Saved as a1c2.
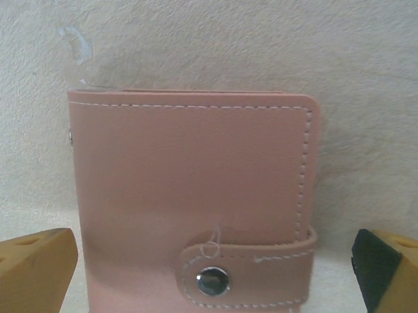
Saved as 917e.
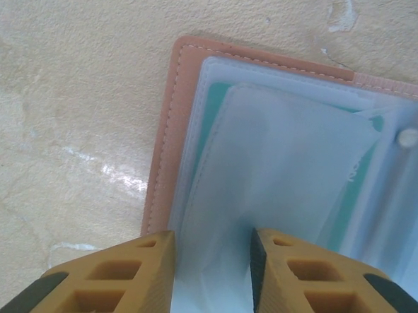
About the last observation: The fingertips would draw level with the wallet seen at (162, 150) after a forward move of 0.9 inches.
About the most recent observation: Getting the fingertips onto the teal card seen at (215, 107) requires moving 0.0 inches to the left, 1.6 inches up and 0.9 inches forward.
